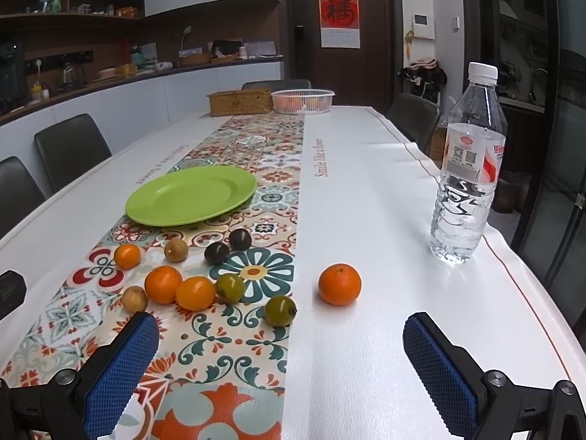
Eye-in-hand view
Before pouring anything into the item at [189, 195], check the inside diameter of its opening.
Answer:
Around 191 millimeters
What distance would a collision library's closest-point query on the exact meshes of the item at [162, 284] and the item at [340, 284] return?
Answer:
Around 133 millimeters
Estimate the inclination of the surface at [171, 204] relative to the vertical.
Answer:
Around 88°
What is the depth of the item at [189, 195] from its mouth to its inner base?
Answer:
Around 15 millimeters
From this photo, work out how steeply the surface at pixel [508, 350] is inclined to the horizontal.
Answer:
Around 0°
